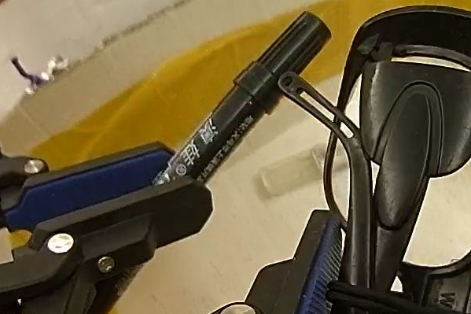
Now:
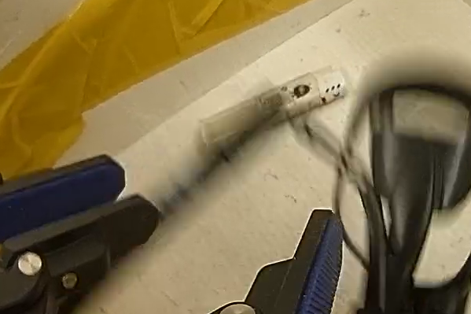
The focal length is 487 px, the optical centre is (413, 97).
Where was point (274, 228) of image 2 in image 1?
hidden
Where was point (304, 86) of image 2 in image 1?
hidden
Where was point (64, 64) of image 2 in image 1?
[146, 114]
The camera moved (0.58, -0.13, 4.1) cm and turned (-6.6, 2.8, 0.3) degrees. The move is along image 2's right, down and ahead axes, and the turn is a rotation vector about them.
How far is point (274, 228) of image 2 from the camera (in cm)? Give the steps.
Match in image 1: hidden, so can't triangulate
Estimated depth: about 20.8 cm
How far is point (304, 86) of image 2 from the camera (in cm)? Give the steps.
Match in image 1: hidden, so can't triangulate
Estimated depth: about 23.9 cm
